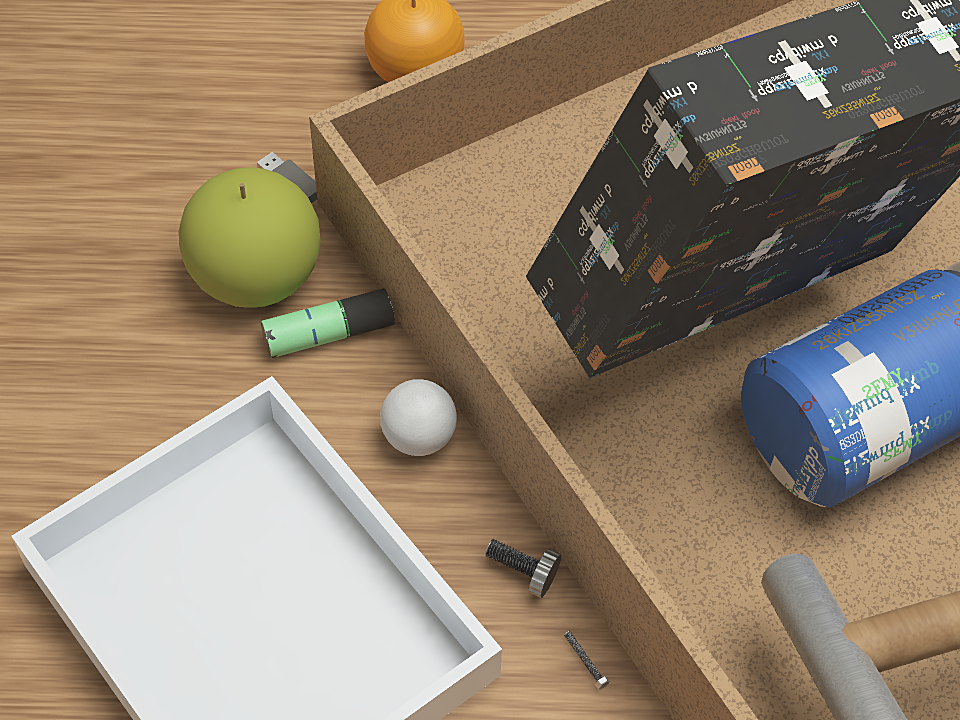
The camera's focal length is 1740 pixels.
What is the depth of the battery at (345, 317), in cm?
95.0
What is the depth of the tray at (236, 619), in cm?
82.7
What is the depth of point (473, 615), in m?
0.829
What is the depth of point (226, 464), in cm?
90.5
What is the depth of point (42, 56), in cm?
106.4
